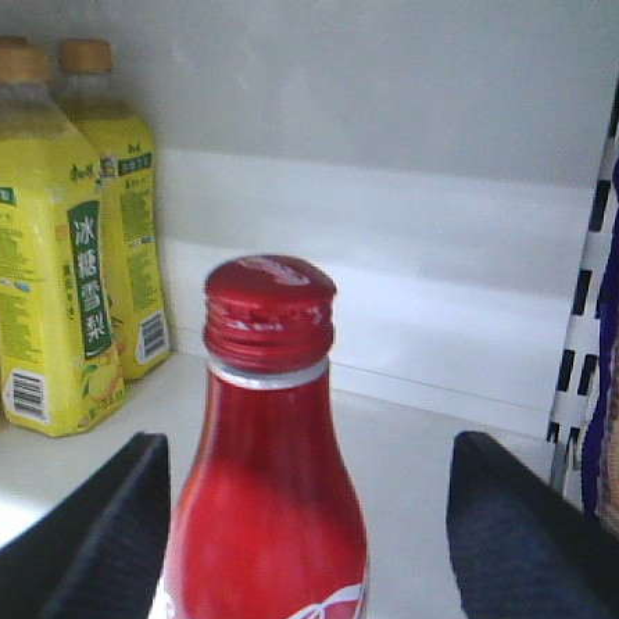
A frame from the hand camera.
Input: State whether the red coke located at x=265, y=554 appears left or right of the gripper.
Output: Left.
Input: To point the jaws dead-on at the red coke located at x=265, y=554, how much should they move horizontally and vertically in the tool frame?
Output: Left by 0.011 m and down by 0.033 m.
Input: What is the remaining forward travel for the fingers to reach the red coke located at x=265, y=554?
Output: 0.021 m.
